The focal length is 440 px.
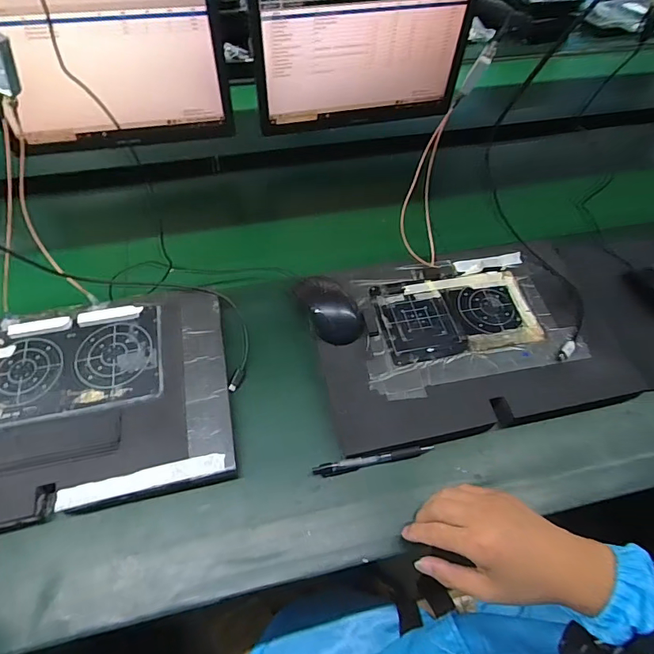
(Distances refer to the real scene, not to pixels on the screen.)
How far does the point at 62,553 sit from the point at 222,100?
683 millimetres

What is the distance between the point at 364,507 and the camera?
48.3cm

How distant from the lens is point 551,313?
23.94 inches

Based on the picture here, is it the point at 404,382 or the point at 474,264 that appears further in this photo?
the point at 474,264

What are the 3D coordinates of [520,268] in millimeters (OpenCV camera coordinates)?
(275, -83, 629)

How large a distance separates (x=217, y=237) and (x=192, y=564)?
1.870 ft

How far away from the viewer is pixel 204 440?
1.615ft

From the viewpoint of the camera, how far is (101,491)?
46.0cm

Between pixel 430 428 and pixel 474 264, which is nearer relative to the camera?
pixel 430 428

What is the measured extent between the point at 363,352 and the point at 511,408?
189 mm

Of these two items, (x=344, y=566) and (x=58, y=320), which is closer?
(x=344, y=566)

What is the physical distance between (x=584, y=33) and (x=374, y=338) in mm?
1029

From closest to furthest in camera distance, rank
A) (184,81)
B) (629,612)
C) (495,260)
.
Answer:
(629,612) < (495,260) < (184,81)

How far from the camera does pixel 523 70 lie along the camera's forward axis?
3.436 feet

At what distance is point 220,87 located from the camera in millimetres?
729

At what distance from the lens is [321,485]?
499 millimetres

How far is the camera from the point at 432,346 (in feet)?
1.869

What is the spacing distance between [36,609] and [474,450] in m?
0.477

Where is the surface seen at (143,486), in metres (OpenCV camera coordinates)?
(-0.193, 0.168, 0.467)

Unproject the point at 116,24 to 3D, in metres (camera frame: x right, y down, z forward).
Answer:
(-0.298, -0.429, 0.629)

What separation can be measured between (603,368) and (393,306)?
0.997 ft

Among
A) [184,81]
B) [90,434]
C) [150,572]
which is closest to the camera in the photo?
[150,572]

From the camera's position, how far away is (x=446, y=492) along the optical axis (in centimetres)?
43.8
